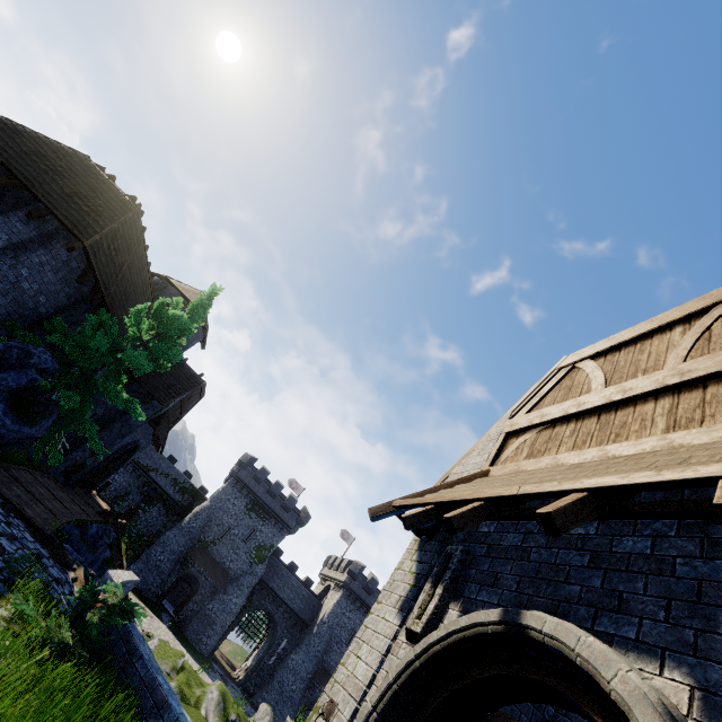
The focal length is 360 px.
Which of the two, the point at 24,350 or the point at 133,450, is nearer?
the point at 24,350

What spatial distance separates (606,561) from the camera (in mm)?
3396

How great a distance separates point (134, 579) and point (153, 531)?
38.2m

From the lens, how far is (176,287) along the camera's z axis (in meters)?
24.8

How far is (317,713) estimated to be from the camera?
475cm

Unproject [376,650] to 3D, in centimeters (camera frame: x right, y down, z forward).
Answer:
(20, 387, 483)

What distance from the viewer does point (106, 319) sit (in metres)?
12.7

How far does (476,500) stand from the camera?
14.1ft

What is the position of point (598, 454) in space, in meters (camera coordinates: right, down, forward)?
(2.95, 1.16, 4.49)

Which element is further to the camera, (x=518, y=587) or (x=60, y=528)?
(x=60, y=528)

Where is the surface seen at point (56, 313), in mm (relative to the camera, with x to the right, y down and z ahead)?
(-11245, -1773, 13352)

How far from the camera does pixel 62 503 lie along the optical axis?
48.5ft

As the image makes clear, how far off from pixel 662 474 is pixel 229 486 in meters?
48.1

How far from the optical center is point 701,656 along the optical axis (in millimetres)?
2396

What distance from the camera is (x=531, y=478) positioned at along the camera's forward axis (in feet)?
14.5

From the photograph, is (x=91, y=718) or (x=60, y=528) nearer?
(x=91, y=718)

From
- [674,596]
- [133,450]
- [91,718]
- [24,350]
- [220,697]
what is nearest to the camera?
[674,596]

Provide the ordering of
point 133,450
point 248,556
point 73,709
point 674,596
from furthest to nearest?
point 248,556 > point 133,450 > point 73,709 > point 674,596

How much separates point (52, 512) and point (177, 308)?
8550 millimetres

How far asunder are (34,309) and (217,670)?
4097 cm

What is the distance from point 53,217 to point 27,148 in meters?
3.40

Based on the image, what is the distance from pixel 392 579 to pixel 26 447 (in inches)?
846

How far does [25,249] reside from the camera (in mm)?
10945
